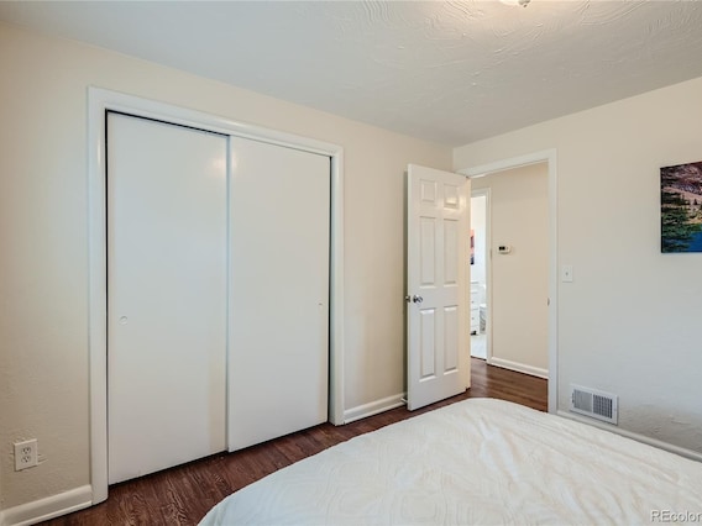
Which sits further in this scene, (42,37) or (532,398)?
(532,398)

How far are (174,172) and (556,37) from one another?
207cm

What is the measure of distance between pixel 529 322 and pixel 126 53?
425cm

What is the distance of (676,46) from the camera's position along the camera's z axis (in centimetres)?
189

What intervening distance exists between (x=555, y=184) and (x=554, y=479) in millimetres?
2285

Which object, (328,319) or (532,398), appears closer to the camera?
(328,319)

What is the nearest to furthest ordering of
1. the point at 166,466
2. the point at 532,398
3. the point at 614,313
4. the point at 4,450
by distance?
the point at 4,450 < the point at 166,466 < the point at 614,313 < the point at 532,398

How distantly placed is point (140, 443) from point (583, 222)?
3165mm

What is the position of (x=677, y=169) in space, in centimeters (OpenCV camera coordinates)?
(193, -55, 228)

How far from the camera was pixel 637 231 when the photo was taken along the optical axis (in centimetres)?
245

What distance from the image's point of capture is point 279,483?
110cm

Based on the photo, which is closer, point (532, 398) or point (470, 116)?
point (470, 116)

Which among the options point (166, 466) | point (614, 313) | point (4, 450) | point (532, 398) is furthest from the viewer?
point (532, 398)

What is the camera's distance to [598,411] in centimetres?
260

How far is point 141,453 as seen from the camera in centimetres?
198

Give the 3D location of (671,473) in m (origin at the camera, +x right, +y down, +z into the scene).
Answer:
(1.01, 0.66, 1.21)

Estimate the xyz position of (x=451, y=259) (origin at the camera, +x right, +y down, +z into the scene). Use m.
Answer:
(0.89, -0.03, 3.33)

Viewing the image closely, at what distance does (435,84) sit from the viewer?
2232 mm

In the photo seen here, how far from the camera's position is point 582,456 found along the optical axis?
130cm

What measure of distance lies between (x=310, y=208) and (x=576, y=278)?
197cm

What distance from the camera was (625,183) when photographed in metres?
2.50

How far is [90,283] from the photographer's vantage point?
177 centimetres

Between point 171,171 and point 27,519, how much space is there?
1.82 meters
